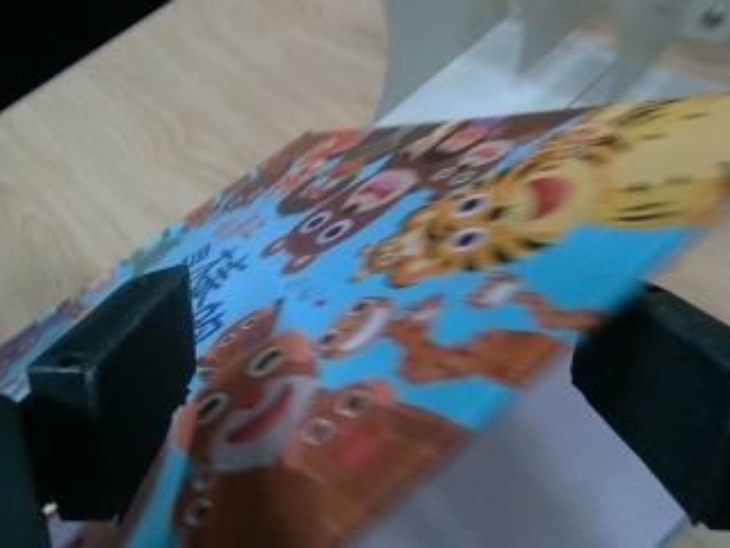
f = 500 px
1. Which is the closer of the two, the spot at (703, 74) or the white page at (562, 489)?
The white page at (562, 489) is closest.
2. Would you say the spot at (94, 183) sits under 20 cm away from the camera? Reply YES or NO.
NO
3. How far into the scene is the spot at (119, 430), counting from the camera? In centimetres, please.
It's about 6.7 cm away.
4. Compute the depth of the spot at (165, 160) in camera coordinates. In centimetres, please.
Its depth is about 34.2 cm.
